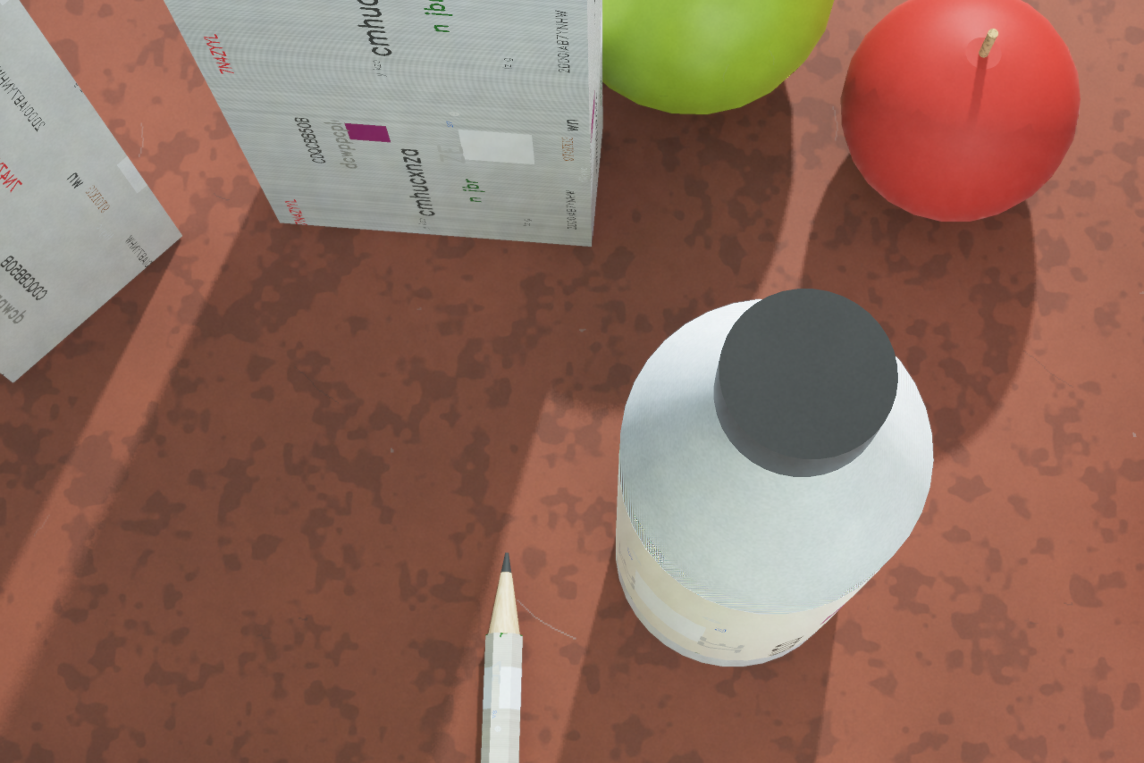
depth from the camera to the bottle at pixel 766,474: 10.8 inches
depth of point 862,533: 11.4 inches
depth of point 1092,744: 15.7 inches
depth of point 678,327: 17.1 inches
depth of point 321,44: 13.4 inches
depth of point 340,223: 17.4 inches
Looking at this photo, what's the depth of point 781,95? 17.9 inches
